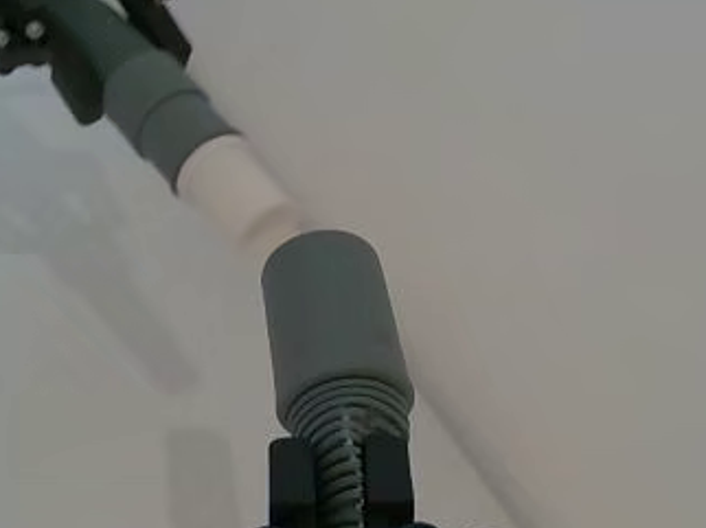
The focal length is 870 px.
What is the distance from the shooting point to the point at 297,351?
0.174 m

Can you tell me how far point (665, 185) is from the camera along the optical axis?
0.383 metres

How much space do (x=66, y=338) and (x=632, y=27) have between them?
0.909 ft

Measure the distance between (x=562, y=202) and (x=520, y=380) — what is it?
8.9 centimetres

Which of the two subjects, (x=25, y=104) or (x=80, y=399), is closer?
(x=80, y=399)

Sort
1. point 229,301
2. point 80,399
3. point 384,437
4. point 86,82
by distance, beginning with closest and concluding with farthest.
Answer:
point 384,437 → point 86,82 → point 80,399 → point 229,301

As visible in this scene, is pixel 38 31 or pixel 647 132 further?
pixel 647 132

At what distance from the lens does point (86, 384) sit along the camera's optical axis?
0.324 meters

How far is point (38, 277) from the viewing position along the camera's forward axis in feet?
1.166

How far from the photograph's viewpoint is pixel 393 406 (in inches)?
6.69

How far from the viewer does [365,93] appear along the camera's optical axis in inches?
20.12

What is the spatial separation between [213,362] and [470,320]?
148 millimetres

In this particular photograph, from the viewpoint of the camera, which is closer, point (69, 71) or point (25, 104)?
point (69, 71)

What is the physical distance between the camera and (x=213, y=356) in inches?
14.54

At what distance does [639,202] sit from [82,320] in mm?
246

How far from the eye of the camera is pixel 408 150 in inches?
19.22

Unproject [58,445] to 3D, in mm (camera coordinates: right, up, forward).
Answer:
(-105, -65, 296)

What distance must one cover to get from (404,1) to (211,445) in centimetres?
28.2

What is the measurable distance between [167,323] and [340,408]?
220mm

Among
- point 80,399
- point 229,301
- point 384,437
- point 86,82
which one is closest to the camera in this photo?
point 384,437

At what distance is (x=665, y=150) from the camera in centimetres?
38.3

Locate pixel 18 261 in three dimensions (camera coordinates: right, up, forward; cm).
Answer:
(-14.1, 0.1, 35.7)

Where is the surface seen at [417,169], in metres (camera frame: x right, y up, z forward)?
(0.035, 0.050, 0.483)
